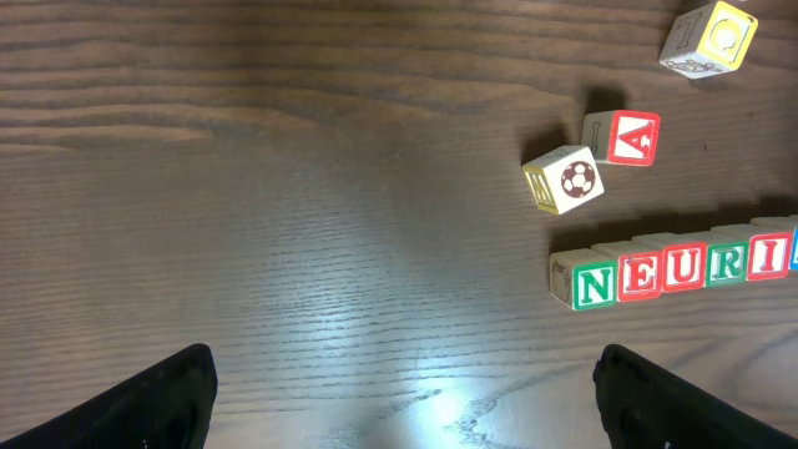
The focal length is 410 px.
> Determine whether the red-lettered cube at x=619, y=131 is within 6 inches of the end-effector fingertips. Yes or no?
no
